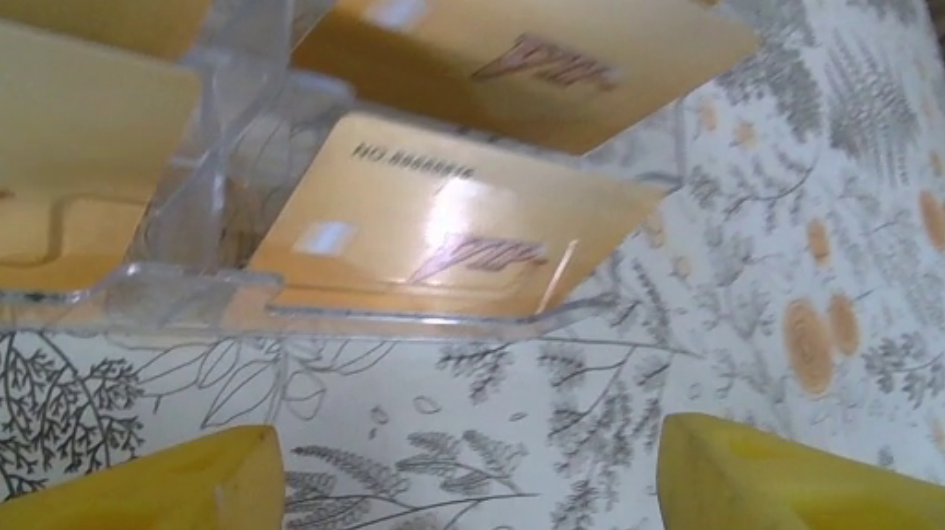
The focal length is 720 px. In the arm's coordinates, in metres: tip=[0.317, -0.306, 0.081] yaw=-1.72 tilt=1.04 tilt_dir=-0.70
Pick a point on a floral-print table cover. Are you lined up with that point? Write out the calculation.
Floral-print table cover: at (813, 291)
Where the gripper would land if lowered straight down: (255, 463)
Gap right in the image ≈ 0.251 m
Gap up in the image ≈ 0.069 m
Image right, in the arm's axes = (cos(yaw), sin(yaw)) = (cos(-1.72), sin(-1.72)) = (-0.149, -0.989)
Image up, in the arm's axes = (-sin(yaw), cos(yaw)) = (0.989, -0.149)
Move = gap right × image right + gap up × image up = 0.251 × (-0.149, -0.989) + 0.069 × (0.989, -0.149) = (0.031, -0.259) m
New position = tip + move = (0.317, -0.306) + (0.031, -0.259) = (0.348, -0.565) m
Distance to move = √(0.031² + (-0.259)²) = 0.261 m
Lined up (within 0.02 m)? 0.261 ≥ 0.02, so no
